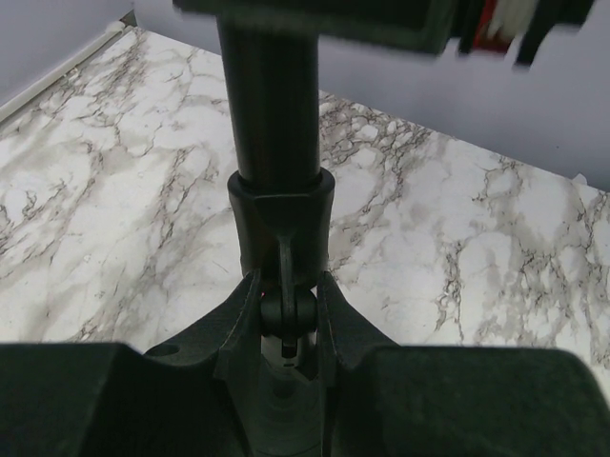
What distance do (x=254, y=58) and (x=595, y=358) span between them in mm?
390

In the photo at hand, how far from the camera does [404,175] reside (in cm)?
42.6

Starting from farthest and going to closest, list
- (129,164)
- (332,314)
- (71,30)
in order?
(71,30) > (129,164) > (332,314)

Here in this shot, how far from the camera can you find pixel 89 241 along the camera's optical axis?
1.135ft

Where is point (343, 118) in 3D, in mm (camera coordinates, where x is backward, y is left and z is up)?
(-467, -44, 144)

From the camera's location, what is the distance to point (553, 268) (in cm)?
38.0

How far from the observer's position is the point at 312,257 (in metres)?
0.150

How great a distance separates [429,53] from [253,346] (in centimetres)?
9.2

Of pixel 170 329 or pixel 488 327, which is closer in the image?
pixel 170 329

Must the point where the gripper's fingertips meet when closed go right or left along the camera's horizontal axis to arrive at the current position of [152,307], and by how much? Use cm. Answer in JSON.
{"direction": "left", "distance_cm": 12.7}

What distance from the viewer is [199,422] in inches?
2.41

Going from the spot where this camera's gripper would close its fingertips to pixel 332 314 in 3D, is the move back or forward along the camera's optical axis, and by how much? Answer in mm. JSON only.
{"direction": "back", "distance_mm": 51}

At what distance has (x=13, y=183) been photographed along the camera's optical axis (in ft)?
1.219

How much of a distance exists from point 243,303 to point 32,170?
1.281 ft

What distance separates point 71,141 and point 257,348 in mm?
399

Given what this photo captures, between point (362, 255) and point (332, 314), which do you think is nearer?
point (332, 314)

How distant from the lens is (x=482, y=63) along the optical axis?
41.9 centimetres

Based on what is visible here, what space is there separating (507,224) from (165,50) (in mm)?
487

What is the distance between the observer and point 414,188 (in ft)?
1.371

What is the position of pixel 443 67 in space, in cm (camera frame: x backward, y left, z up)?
(-43.8, -16.0, 19.7)

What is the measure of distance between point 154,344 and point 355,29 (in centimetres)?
29.1

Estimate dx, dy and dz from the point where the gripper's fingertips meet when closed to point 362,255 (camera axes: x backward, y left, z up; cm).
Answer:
(-21.7, -6.0, -0.3)

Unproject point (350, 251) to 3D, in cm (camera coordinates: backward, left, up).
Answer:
(-36.7, -4.1, -1.8)

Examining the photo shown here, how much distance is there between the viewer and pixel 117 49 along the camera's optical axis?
1.633 ft

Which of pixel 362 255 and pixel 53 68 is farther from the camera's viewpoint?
pixel 53 68

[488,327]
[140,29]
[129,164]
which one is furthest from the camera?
[140,29]

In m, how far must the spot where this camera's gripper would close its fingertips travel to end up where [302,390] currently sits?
0.163
